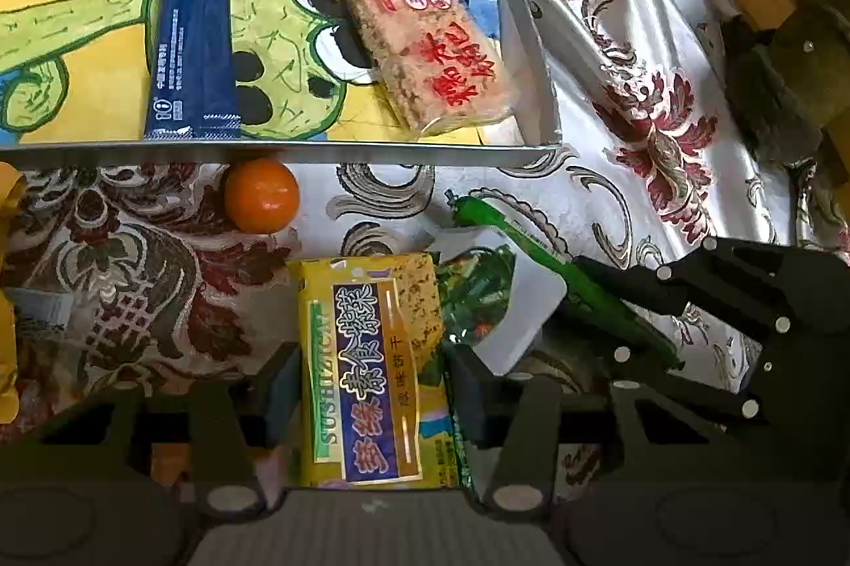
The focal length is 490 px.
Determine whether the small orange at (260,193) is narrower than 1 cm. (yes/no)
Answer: No.
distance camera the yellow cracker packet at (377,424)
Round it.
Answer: Approximately 14 cm.
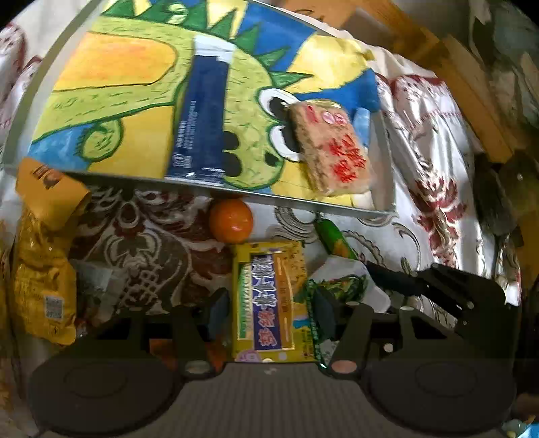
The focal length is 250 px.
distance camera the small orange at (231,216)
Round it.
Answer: Approximately 18 cm.
